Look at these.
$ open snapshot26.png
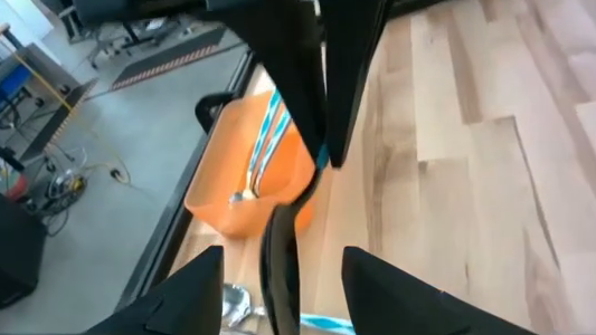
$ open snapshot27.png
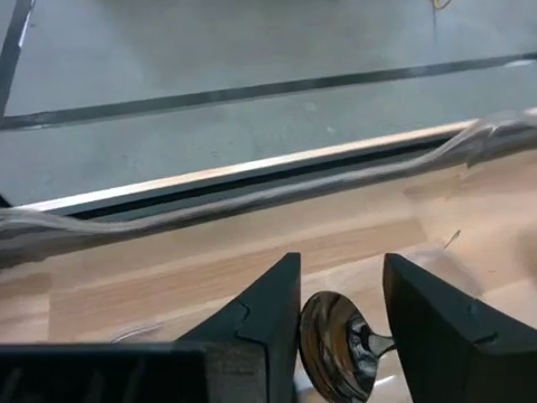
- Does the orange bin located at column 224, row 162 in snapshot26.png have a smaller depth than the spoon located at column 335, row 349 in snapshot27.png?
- no
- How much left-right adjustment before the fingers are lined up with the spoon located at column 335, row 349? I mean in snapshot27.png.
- left by 0.3 cm
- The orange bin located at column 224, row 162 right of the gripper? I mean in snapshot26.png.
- no
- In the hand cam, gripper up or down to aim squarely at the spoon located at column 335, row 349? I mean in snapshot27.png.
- down
